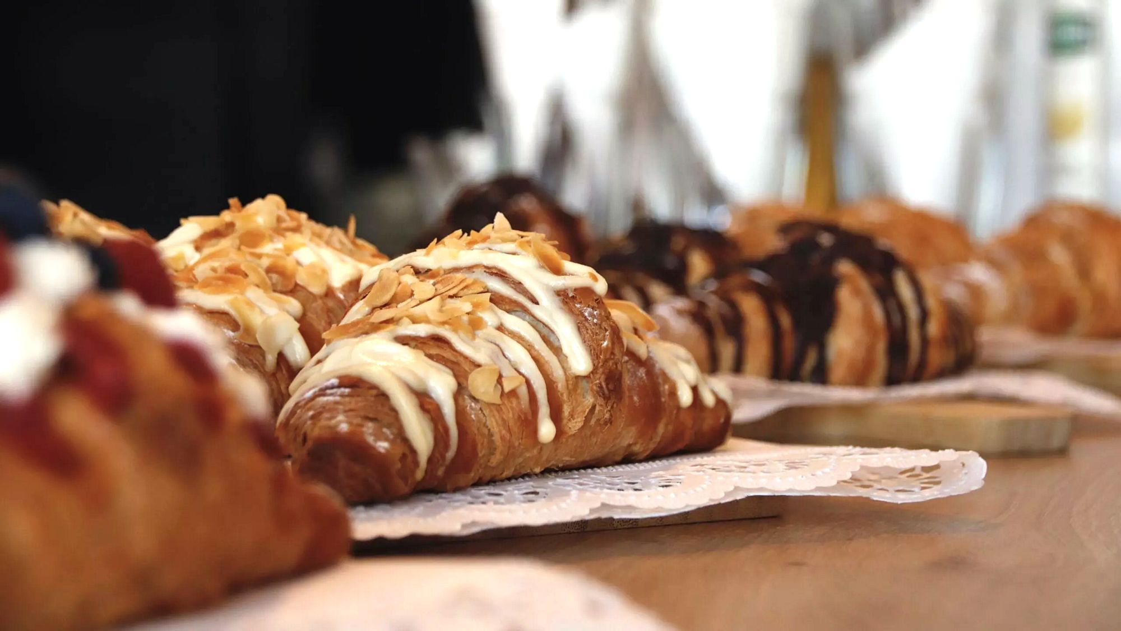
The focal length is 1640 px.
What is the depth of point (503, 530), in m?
0.453
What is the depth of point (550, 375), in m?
0.492
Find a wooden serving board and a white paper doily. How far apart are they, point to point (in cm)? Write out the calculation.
Wooden serving board: at (593, 525), depth ≈ 47.0 cm
White paper doily: at (678, 487), depth ≈ 47.8 cm
Difference in the image plane ≈ 2.7 cm
Depth difference = 47.8 - 47.0 = 0.8 cm
Total distance = sqrt(difference in the image plane^2 + depth difference^2) = sqrt(2.7^2 + 0.8^2) = 2.8 cm
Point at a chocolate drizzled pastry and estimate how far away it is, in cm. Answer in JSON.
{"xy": [821, 316], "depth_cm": 75.3}
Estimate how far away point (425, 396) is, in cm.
46.6
